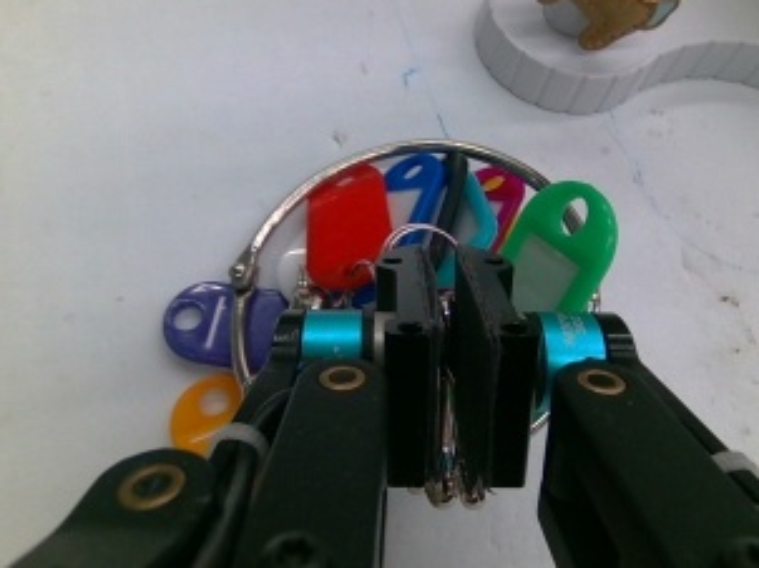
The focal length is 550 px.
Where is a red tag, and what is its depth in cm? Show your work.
Position in the image: (348, 232)
Edges: (310, 227), (390, 227)
Span in pixels = 390 − 310 = 80 px
Actual span ≈ 1.9 cm
Distance from the camera = focal length × actual span / span in pixels = 550 × 1.9 / 80 = 13.1 cm
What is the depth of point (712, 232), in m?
0.164
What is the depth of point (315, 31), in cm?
18.3
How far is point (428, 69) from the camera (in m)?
0.180
